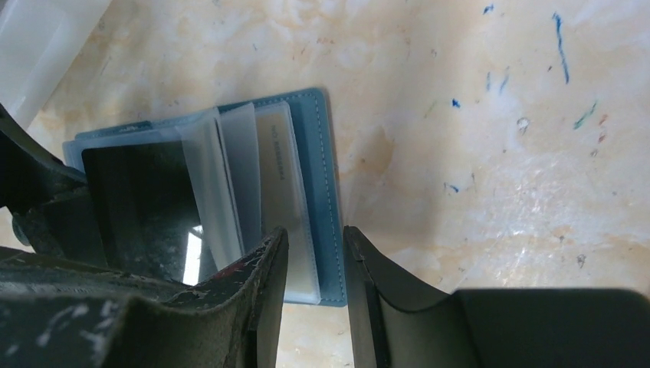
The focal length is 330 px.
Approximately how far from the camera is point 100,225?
0.16 m

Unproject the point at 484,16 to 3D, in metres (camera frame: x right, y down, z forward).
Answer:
(0.060, -0.064, 0.123)

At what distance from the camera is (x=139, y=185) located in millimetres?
159

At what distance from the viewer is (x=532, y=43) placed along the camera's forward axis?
119 millimetres

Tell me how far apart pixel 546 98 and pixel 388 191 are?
0.07 metres

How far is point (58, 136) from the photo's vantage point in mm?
215

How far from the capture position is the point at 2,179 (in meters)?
0.15

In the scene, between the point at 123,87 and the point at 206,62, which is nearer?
the point at 206,62

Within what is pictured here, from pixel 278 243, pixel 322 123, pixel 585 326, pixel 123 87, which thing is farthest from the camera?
pixel 123 87

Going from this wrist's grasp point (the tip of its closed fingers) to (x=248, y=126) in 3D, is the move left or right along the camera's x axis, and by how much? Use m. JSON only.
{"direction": "left", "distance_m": 0.033}

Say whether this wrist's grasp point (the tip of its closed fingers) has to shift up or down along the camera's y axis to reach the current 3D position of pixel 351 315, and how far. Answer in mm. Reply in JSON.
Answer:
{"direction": "down", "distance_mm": 25}

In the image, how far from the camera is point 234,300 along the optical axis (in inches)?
2.69

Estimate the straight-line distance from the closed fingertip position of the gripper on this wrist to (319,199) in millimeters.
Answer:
16

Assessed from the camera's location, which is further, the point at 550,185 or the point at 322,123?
the point at 322,123

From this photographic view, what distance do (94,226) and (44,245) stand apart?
0.02 metres

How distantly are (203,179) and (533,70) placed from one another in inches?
5.73

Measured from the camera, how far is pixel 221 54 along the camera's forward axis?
0.537 feet

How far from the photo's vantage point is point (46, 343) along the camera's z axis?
3.0 cm

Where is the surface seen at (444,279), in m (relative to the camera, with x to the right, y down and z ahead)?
(0.052, 0.041, 0.145)

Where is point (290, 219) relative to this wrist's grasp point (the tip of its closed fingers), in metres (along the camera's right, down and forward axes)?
(-0.013, -0.004, 0.012)

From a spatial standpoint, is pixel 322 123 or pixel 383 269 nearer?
pixel 383 269

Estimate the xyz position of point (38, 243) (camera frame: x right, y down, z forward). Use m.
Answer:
(-0.137, 0.027, 0.157)

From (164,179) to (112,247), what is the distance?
43 millimetres

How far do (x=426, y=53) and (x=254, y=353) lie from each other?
122 millimetres

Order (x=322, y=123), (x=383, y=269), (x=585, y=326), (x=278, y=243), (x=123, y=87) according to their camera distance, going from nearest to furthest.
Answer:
(x=585, y=326)
(x=383, y=269)
(x=278, y=243)
(x=322, y=123)
(x=123, y=87)

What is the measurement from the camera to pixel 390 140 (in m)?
0.14

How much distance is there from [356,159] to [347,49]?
47mm
